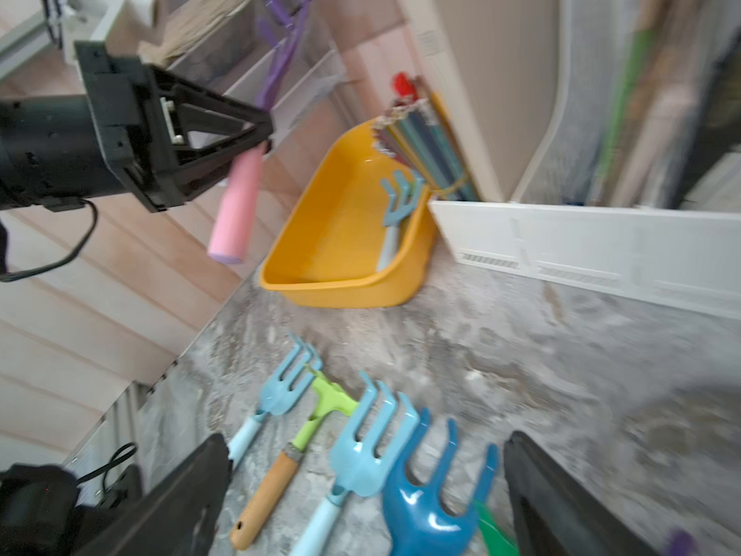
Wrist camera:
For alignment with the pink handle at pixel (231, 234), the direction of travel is left.
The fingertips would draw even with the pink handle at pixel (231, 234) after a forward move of 14.7 centimeters.
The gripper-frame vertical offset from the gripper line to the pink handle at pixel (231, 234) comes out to 1.2 centimeters up.
